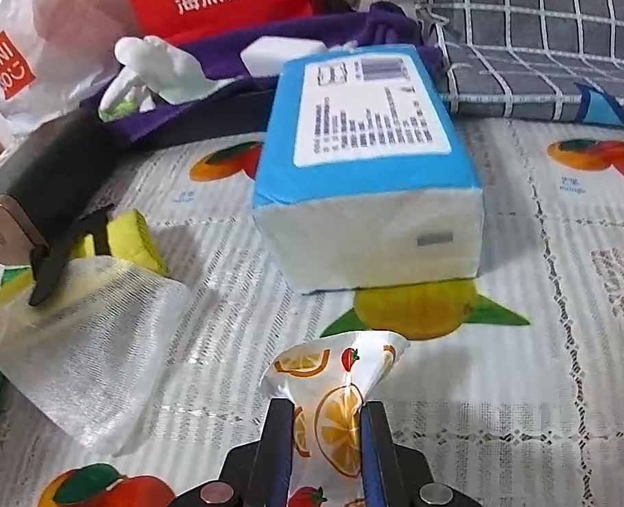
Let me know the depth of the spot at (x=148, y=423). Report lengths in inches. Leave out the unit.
6.4
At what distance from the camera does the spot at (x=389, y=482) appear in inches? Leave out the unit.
2.9
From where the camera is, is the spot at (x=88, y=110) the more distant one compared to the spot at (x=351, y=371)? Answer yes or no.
Yes
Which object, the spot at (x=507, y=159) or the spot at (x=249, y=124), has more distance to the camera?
spot at (x=249, y=124)
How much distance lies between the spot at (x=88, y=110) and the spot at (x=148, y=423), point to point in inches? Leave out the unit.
10.6
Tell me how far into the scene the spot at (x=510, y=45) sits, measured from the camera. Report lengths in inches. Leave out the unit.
13.3
